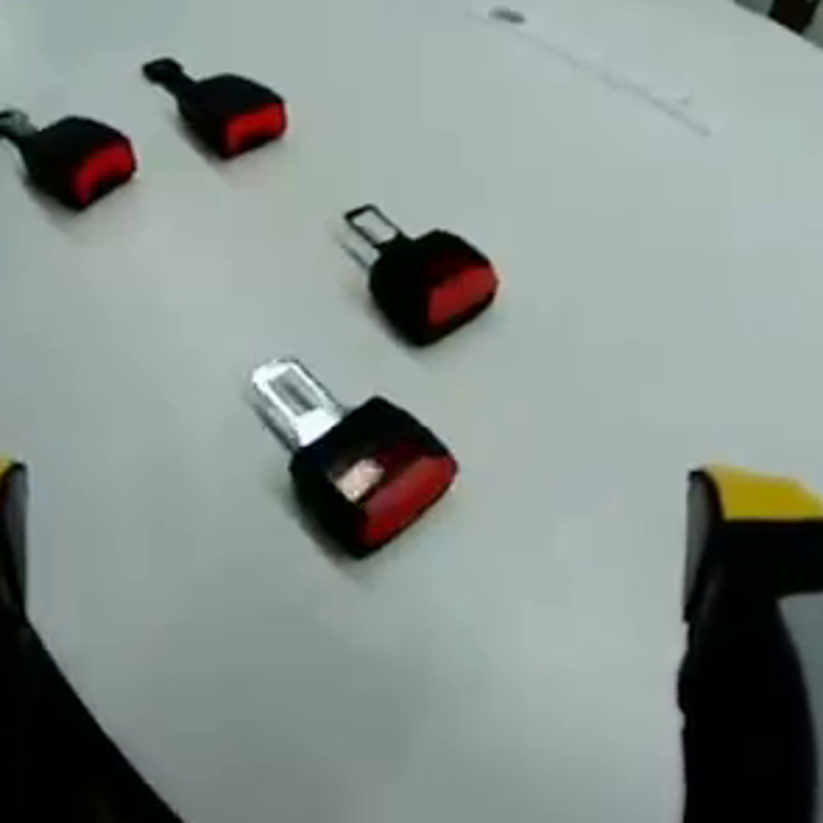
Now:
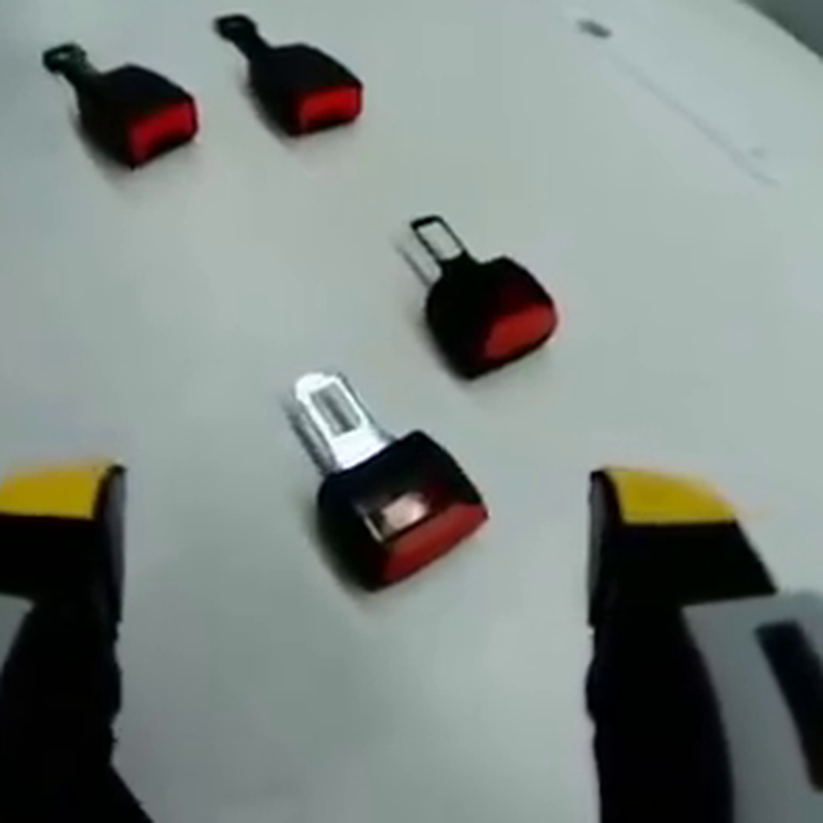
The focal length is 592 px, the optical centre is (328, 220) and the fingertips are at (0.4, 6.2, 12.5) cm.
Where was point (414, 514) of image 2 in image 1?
[374, 474]
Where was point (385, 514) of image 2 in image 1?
[350, 479]
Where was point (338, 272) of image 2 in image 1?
[282, 270]
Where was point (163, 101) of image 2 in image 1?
[100, 145]
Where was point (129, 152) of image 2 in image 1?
[74, 196]
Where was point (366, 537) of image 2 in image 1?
[343, 504]
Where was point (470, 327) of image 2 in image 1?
[413, 299]
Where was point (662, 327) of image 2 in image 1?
[610, 276]
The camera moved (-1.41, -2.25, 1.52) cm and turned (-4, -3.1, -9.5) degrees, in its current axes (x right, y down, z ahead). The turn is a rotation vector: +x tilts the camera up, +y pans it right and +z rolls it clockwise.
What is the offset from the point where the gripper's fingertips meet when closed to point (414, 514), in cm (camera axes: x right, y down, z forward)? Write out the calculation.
Same point in image 1: (374, 474)
Lens distortion: too large to triangulate
Depth by eye ≈ 17.9 cm
Right of the camera ≈ 2.9 cm
Down from the camera ≈ 9.8 cm
Offset = (right, down, depth) - fingertips = (2.9, 9.8, 17.9) - (0.4, 6.2, 12.5) = (2.5, 3.6, 5.4) cm
Between the fingers? no
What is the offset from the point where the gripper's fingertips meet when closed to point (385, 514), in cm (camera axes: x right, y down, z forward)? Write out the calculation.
Same point in image 1: (350, 479)
Lens distortion: too large to triangulate
Depth by eye ≈ 17.9 cm
Right of the camera ≈ 1.9 cm
Down from the camera ≈ 9.8 cm
Offset = (right, down, depth) - fingertips = (1.9, 9.8, 17.9) - (0.4, 6.2, 12.5) = (1.5, 3.6, 5.4) cm
Between the fingers? no
